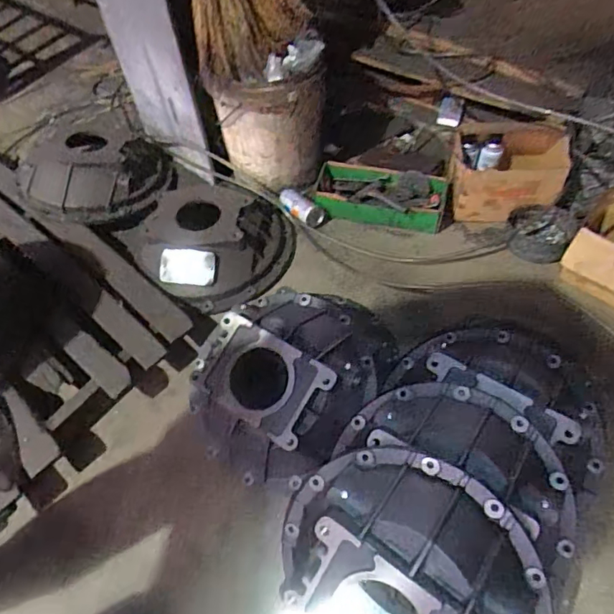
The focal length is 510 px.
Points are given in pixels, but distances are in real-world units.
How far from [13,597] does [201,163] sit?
1183mm

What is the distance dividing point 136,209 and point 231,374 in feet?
2.221

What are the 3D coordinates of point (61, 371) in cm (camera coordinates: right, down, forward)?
(-54.4, 14.4, 111.8)

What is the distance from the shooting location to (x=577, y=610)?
0.841 metres

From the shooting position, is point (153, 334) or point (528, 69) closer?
point (153, 334)

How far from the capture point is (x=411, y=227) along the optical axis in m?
1.349

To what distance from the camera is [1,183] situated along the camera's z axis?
4.953 ft

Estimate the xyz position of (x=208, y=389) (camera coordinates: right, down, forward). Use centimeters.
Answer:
(-19.2, 16.0, 98.7)

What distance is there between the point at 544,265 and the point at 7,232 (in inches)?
55.76

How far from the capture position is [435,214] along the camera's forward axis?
1315mm

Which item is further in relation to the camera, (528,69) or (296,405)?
(528,69)

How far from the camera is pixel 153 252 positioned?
1.314 metres

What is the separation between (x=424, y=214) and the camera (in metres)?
1.324

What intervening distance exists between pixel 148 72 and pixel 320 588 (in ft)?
4.527

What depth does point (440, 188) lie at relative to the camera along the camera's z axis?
1358mm

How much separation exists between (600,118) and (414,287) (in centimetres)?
68.7

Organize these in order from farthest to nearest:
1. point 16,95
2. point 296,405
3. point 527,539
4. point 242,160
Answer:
point 16,95 → point 242,160 → point 296,405 → point 527,539

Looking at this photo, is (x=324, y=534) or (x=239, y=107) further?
(x=239, y=107)

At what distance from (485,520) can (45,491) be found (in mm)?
836

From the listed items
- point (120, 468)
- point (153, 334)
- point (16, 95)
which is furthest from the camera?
point (16, 95)

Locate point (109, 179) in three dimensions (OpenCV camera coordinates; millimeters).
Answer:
(-542, -349, 1386)

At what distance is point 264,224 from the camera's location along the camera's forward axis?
1368mm

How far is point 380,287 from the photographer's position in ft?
4.232
